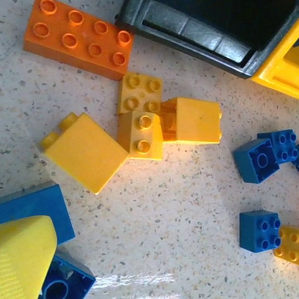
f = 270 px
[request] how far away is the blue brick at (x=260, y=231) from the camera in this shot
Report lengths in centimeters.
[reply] 24.1 cm
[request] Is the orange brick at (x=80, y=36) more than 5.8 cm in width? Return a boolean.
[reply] false
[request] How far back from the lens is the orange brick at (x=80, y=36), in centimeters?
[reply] 17.3 cm
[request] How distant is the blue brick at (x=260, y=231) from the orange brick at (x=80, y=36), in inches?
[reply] 8.3 in
